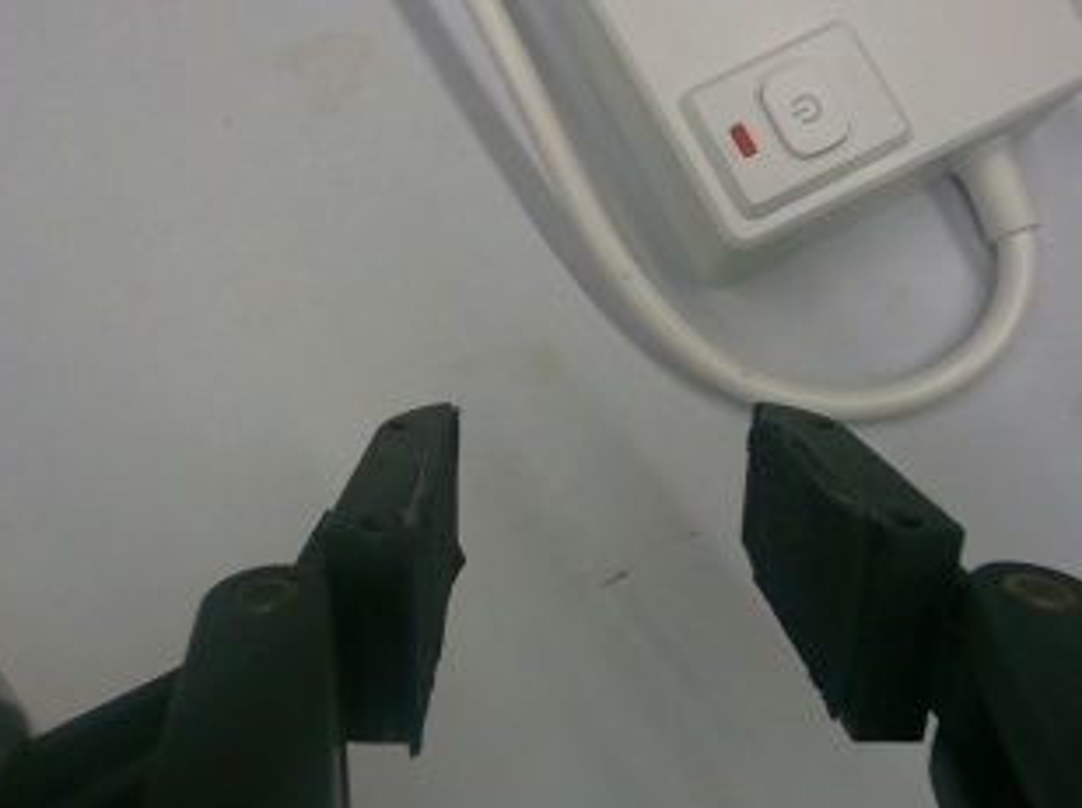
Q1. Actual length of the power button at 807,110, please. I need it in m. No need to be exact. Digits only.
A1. 0.02

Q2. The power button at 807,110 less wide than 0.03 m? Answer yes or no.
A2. yes

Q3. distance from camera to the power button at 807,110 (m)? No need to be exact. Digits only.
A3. 0.15

